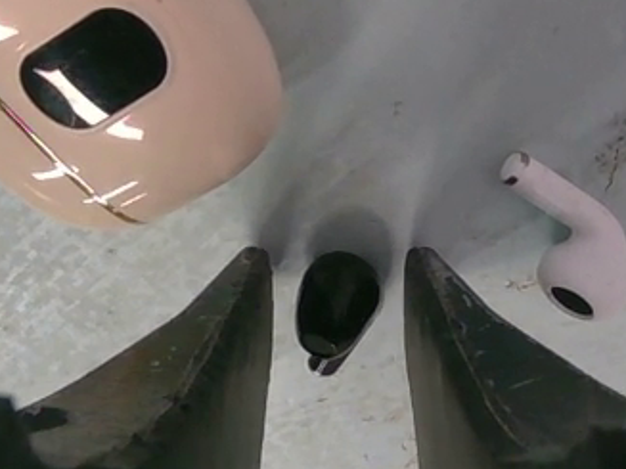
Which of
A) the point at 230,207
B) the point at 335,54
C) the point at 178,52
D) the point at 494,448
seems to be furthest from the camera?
the point at 230,207

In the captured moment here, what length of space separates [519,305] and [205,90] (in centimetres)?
8.0

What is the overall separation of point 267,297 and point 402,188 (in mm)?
29

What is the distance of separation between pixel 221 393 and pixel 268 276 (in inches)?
1.93

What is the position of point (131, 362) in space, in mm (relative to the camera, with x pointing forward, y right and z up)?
(95, -20, -14)

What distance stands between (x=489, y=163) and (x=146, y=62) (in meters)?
0.061

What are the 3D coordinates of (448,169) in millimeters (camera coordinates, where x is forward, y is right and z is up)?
(136, 23, 11)

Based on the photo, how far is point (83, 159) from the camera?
4.30 inches

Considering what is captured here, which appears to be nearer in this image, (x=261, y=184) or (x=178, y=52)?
(x=178, y=52)

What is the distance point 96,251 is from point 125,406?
76mm

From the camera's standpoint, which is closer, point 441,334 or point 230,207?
point 441,334

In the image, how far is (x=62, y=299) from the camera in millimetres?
162

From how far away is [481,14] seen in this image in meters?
0.118

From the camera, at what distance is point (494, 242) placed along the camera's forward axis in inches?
5.75

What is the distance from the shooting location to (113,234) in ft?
0.491

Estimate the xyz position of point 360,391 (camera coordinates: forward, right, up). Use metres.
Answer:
(0.174, 0.010, -0.032)

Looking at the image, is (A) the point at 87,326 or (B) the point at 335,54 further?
(A) the point at 87,326

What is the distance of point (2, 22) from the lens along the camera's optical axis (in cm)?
9.7

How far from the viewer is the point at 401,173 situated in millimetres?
138

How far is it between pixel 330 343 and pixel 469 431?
0.074 meters

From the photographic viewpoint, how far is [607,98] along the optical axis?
0.413 ft

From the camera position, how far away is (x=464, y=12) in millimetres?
118

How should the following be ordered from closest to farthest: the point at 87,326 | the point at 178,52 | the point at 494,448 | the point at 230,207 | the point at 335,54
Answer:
the point at 494,448, the point at 178,52, the point at 335,54, the point at 230,207, the point at 87,326
